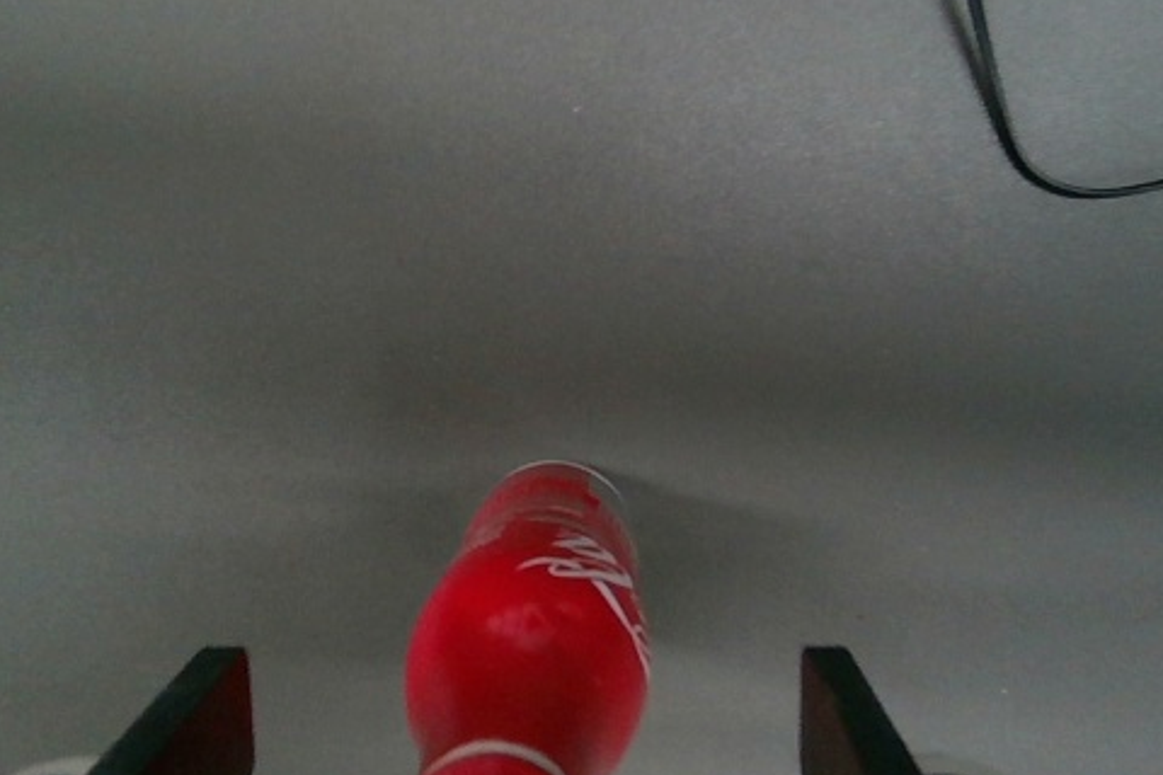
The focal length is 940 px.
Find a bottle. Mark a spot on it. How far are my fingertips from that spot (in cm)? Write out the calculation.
Where the fingertips would meet: pixel (514, 666), depth ≈ 15.5 cm
Bottle: pixel (526, 664), depth ≈ 16.3 cm
Forward = object depth - fingertip depth = 16.3 - 15.5 = 0.8 cm
Right of the fingertips ≈ 0.2 cm
Down from the fingertips ≈ 0.3 cm
Total distance = sqrt(forward^2 + right^2 + down^2) = sqrt(0.8^2 + 0.2^2 + 0.3^2) = 0.9 cm
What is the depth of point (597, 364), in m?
0.303
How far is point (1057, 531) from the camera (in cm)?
30.3
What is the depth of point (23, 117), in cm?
30.2
